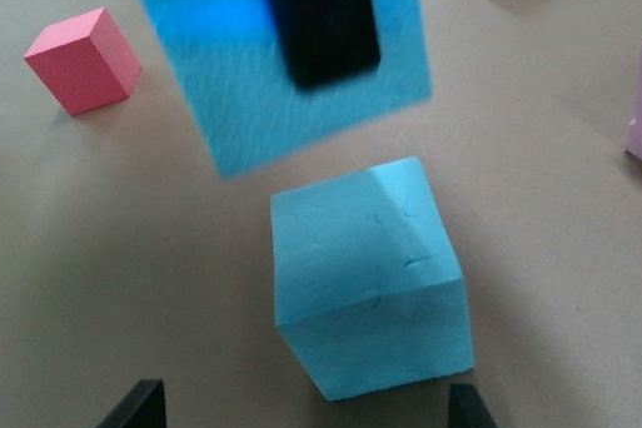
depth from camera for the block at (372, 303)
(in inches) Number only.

5.9

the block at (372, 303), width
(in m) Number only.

0.059

